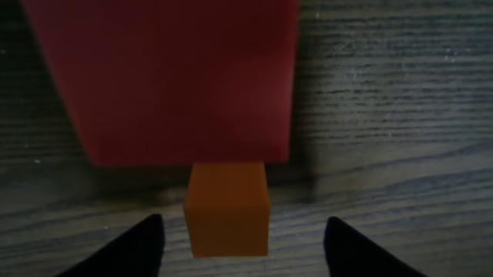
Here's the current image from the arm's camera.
From the hand camera's perspective, the small orange cube near column 227, row 201 is offset from the gripper centerline by 3 cm up.
